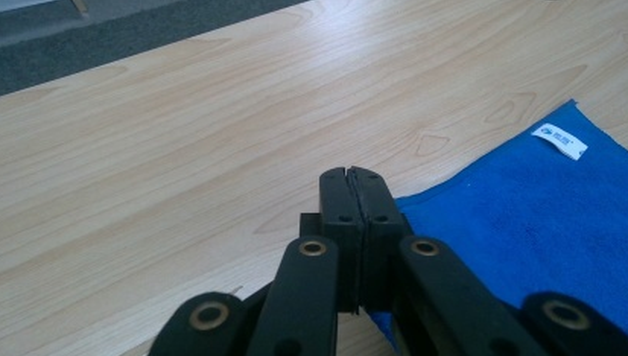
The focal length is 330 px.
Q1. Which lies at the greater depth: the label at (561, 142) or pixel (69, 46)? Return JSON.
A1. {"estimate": "pixel (69, 46)"}

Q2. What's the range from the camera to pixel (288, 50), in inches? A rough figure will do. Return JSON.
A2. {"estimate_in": 11}

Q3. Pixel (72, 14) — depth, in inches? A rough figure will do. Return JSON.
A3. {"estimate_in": 44}

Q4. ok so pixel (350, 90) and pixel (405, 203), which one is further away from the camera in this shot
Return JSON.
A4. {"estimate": "pixel (350, 90)"}

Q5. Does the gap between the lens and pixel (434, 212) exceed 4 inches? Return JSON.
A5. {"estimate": true}

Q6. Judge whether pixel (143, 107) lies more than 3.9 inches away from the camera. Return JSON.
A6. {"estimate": true}

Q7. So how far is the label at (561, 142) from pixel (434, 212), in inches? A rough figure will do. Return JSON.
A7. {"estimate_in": 5}

